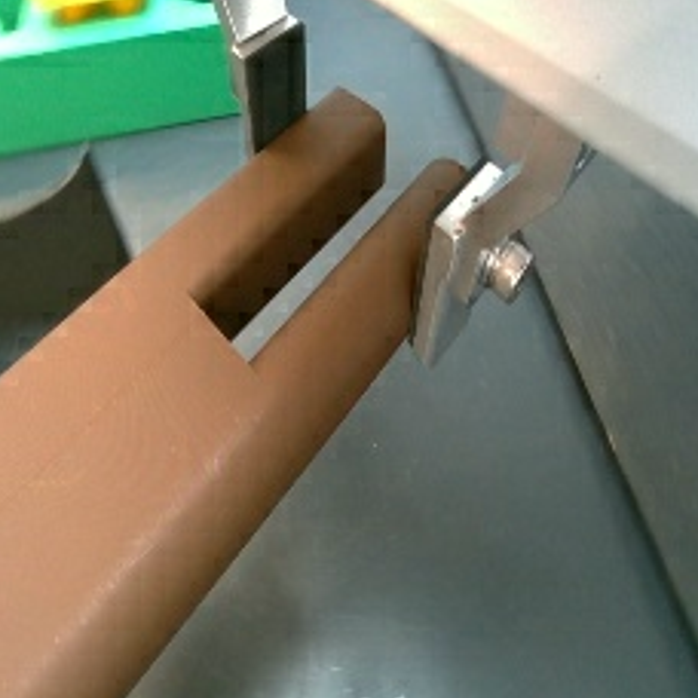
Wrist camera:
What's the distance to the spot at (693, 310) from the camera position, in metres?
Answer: Approx. 0.201 m
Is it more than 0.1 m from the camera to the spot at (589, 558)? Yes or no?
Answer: Yes
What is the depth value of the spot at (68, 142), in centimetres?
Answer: Approx. 30.4 cm
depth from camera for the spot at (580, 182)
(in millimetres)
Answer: Approx. 247 mm
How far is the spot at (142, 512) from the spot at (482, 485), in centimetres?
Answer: Approx. 15.7 cm
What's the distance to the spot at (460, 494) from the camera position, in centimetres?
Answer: Approx. 21.3 cm
